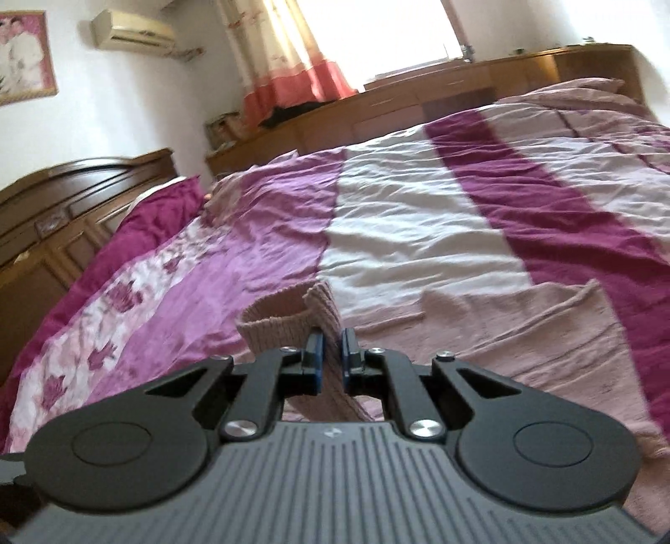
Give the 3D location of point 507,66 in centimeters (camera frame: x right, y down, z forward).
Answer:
(127.9, -143.5, 171.2)

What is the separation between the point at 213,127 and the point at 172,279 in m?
2.152

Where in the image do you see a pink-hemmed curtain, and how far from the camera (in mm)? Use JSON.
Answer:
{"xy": [289, 55], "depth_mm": 2092}

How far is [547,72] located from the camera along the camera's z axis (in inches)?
58.90

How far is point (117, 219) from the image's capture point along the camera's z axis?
1222mm

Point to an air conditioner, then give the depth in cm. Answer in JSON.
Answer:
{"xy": [132, 29], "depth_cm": 134.3}

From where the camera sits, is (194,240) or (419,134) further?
(194,240)

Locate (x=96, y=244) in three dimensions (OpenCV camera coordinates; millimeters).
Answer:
(-1025, -72, 1066)

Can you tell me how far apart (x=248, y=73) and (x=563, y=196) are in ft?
8.360

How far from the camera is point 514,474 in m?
0.037

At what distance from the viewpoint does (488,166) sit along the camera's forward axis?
2.027ft

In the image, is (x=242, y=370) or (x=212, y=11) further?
(x=212, y=11)

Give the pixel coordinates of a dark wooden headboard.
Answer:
[63,201]

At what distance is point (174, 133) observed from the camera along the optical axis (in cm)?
199.3

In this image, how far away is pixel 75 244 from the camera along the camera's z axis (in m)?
0.963

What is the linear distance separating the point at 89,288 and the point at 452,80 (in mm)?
2407

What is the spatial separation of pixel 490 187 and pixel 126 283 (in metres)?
0.947

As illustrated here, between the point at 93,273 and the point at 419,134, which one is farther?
the point at 419,134

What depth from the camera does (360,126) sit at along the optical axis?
2.104 m

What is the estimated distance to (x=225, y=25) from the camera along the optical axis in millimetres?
1997
